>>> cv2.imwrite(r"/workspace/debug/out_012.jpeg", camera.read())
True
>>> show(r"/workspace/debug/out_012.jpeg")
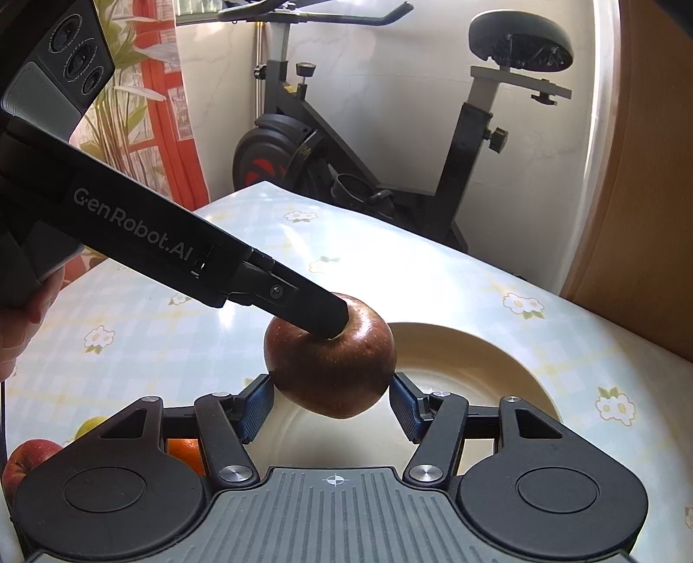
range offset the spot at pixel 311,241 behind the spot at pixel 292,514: 0.336 m
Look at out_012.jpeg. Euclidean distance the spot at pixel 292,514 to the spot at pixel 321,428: 0.154 m
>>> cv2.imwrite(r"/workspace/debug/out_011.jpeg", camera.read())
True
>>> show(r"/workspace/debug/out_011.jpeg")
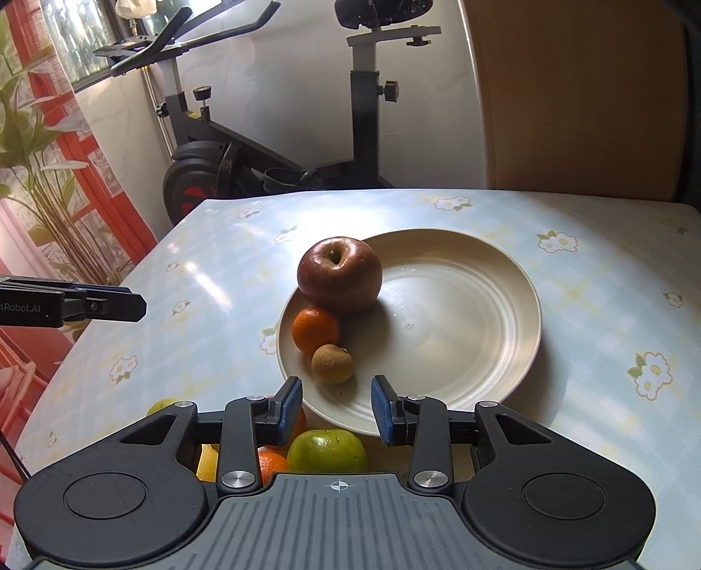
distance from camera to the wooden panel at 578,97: 0.244 m
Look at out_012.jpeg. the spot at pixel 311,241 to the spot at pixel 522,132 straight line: 0.728 m
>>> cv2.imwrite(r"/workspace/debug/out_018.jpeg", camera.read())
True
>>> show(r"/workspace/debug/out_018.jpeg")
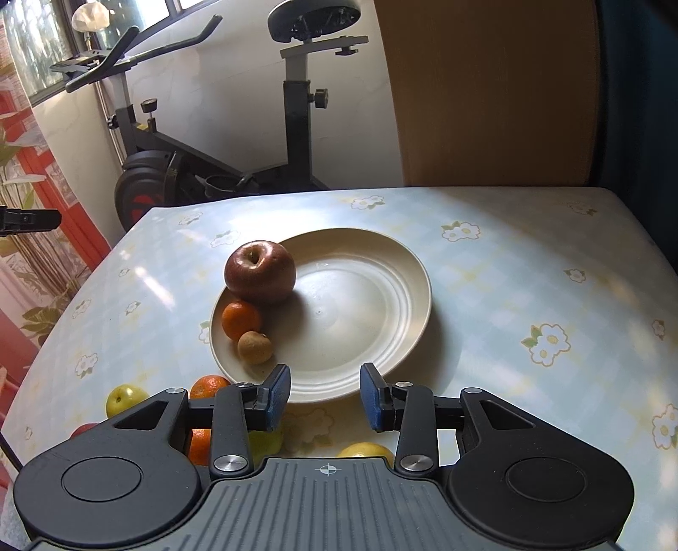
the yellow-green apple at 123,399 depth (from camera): 0.219 m
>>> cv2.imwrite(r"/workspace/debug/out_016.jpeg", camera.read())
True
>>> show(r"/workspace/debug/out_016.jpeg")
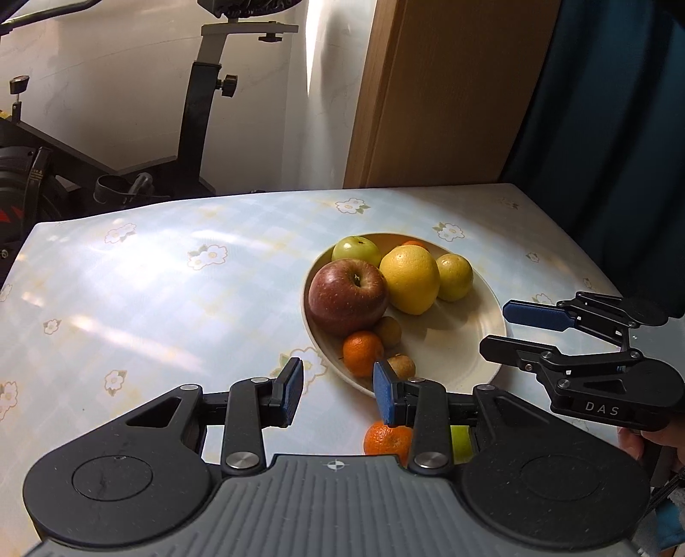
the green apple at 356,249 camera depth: 0.291 m
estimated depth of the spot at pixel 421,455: 0.063 m
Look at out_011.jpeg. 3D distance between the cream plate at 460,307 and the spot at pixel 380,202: 0.212 m
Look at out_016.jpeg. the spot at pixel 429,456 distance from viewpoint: 0.062 m
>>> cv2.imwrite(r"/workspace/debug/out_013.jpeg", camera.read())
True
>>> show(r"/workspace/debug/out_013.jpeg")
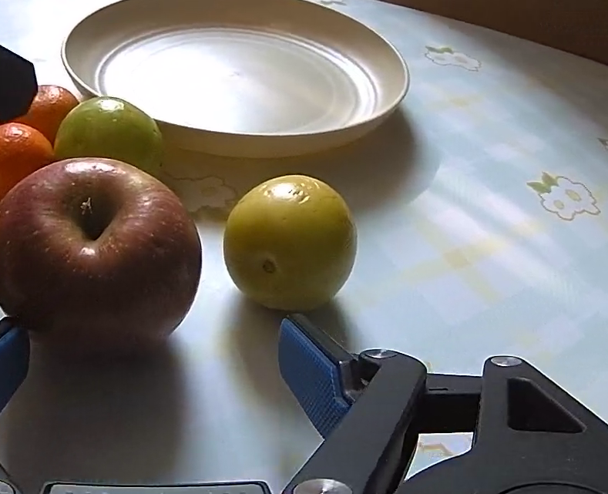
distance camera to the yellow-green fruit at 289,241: 0.184 m
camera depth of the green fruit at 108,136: 0.208 m
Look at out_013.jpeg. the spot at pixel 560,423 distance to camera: 0.081 m
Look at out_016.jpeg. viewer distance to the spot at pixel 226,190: 1.033 m
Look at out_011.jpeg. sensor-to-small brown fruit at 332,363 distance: 0.215 m
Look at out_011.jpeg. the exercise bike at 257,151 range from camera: 0.822 m
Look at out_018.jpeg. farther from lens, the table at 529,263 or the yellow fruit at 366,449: the table
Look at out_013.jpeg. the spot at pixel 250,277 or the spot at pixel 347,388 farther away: the spot at pixel 250,277
